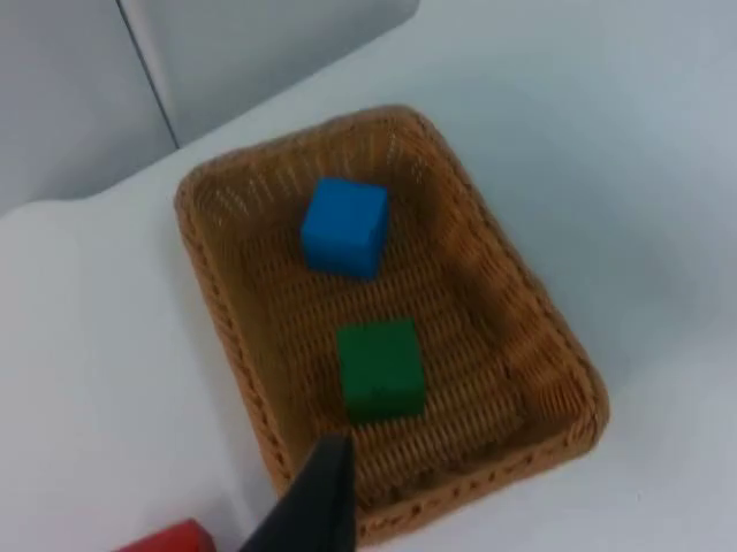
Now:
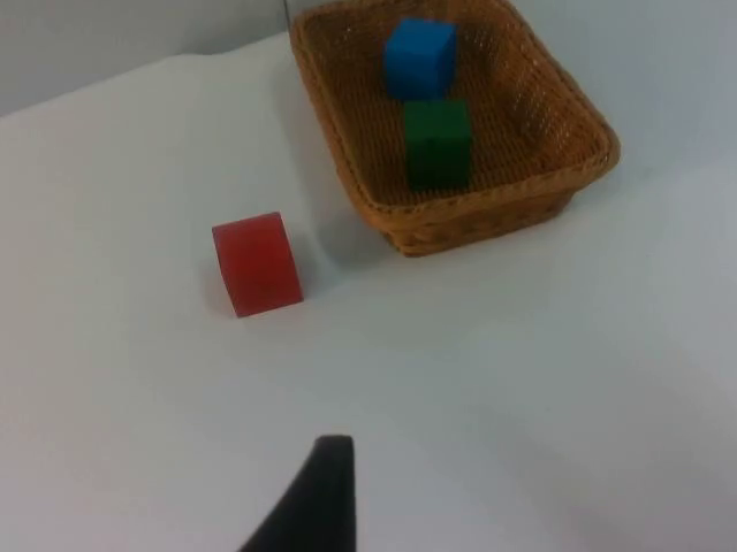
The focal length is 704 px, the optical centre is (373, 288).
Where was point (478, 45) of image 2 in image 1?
[412, 188]
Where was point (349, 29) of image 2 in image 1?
[253, 183]
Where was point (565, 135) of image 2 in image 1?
[535, 351]
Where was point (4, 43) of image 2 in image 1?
out of view
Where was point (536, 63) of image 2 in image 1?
[490, 247]
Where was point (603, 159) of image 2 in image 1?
[592, 422]
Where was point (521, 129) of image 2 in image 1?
[475, 315]
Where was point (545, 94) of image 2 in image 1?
[504, 290]
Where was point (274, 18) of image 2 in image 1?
[154, 134]
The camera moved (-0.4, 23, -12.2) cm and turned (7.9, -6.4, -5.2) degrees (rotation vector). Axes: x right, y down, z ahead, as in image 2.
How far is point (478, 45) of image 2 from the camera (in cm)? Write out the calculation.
Same point in image 1: (412, 188)
Lens distortion: small
Without the rotation = (412, 188) rotated by (-7.9, 6.4, 5.2) degrees = (496, 293)
Disparity in y = 293 - 45 = 248 px
Pixels from centre = 293 - 288 = 5 px
Depth = (focal length × move down - pixels from centre × move ahead) / disparity = (704 × 23 - 5 × (-12.2)) / 248 = (16192 - (-61)) / 248 = 16253 / 248 = 65.5 cm
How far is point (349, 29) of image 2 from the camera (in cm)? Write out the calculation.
Same point in image 1: (253, 183)
Lens distortion: small
Without the rotation = (253, 183) rotated by (-7.9, 6.4, 5.2) degrees = (339, 275)
Disparity in y = 275 - 29 = 246 px
Pixels from centre = 275 - 288 = -13 px
Depth = (focal length × move down - pixels from centre × move ahead) / disparity = (704 × 23 - (-13) × (-12.2)) / 246 = (16192 - 158.6) / 246 = 16033.4 / 246 = 65.2 cm
